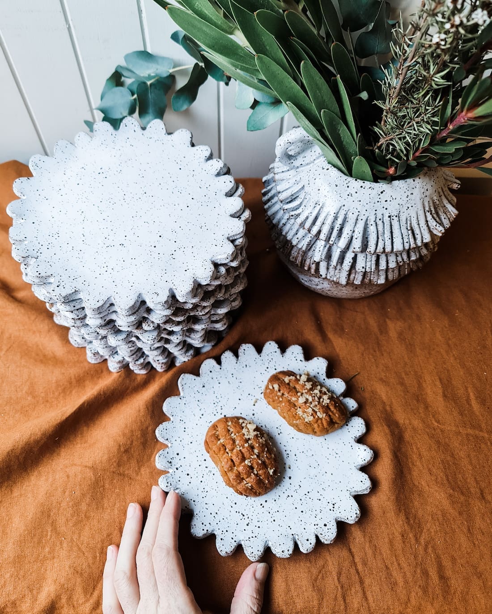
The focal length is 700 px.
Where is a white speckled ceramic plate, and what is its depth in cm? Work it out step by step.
Location: (299, 456)
Opposite edges: (182, 376), (335, 535)
Size in the image = √((335 - 182)² + (535 - 376)²) = 221 px
Real size ≈ 17.0 cm
Distance from the camera = focal length × real size / size in the image = 700 × 17.0 / 221 = 53.8 cm
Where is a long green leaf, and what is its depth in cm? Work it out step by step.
Location: (214, 40)
Opposite edges: (167, 7), (260, 73)
Size in the image = √((260 - 167)² + (73 - 7)²) = 114 px
Real size ≈ 8.1 cm
Distance from the camera = focal length × real size / size in the image = 700 × 8.1 / 114 = 49.7 cm
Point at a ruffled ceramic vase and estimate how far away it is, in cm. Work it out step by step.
Location: (351, 220)
Opposite edges: (265, 201), (438, 240)
Size in the image = √((438 - 265)² + (240 - 201)²) = 177 px
Real size ≈ 13.6 cm
Distance from the camera = focal length × real size / size in the image = 700 × 13.6 / 177 = 53.8 cm
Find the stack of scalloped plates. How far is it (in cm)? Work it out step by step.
Location: (133, 243)
Opposite edges: (66, 142), (199, 351)
Size in the image = √((199 - 66)² + (351 - 142)²) = 248 px
Real size ≈ 18.8 cm
Distance from the camera = focal length × real size / size in the image = 700 × 18.8 / 248 = 53.1 cm
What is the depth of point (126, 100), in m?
0.63
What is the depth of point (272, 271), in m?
0.64
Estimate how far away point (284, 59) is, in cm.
49.1
